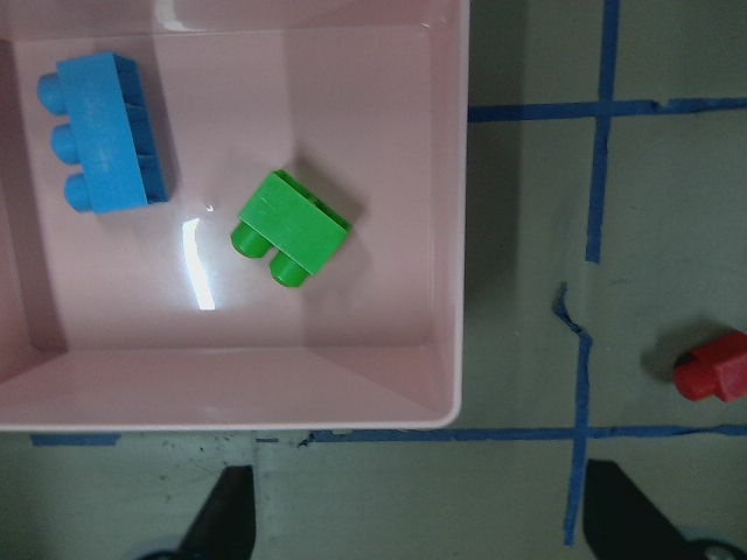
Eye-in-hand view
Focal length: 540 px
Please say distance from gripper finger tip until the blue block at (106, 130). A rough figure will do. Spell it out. Twenty-nine centimetres
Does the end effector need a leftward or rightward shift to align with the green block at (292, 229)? Left
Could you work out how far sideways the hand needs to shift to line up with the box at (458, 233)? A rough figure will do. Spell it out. Three centimetres to the right
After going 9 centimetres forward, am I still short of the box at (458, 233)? Yes
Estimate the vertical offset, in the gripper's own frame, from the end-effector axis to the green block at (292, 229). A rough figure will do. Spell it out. Seven centimetres up
